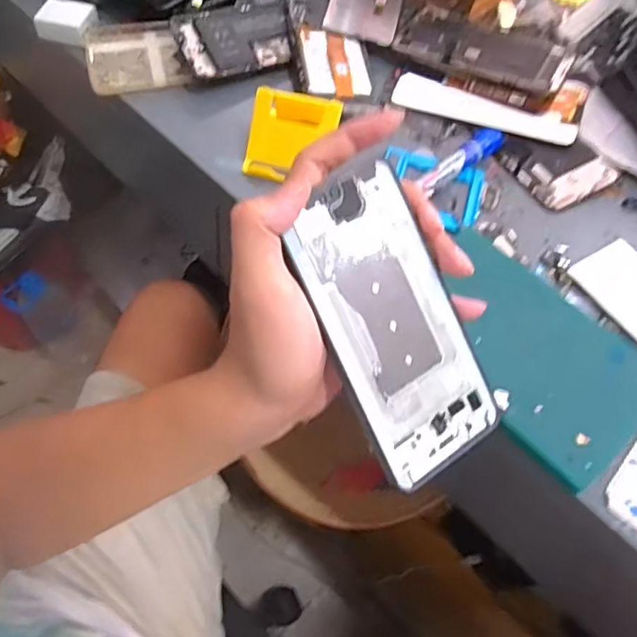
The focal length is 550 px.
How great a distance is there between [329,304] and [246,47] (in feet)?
1.136

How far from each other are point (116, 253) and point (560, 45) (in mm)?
792

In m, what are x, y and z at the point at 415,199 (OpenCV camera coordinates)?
(0.048, -0.065, 0.304)

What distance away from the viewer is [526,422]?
0.377m

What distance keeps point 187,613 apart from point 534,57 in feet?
1.940

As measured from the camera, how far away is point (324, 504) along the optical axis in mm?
764

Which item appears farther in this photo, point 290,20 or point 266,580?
point 266,580

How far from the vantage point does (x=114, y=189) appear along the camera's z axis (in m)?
0.953

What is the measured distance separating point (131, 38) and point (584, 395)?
0.493 m

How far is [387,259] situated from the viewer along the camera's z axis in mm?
294

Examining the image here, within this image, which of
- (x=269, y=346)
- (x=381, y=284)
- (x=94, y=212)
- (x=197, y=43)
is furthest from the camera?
(x=94, y=212)

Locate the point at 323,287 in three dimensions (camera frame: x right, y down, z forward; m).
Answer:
(0.000, -0.016, 0.277)

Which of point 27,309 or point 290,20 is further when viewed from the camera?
point 27,309

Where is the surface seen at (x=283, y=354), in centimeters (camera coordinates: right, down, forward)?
(-1.9, 1.6, 26.0)

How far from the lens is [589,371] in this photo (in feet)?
1.296

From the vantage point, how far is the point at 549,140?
50.3 centimetres

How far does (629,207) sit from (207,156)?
1.169 ft

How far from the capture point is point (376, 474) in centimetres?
76.2

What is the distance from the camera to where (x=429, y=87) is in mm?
525

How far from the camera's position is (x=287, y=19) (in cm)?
52.9

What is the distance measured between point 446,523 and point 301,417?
1.773 feet

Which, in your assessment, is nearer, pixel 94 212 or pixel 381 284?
pixel 381 284

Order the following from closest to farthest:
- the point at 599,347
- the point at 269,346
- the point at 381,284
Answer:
1. the point at 269,346
2. the point at 381,284
3. the point at 599,347
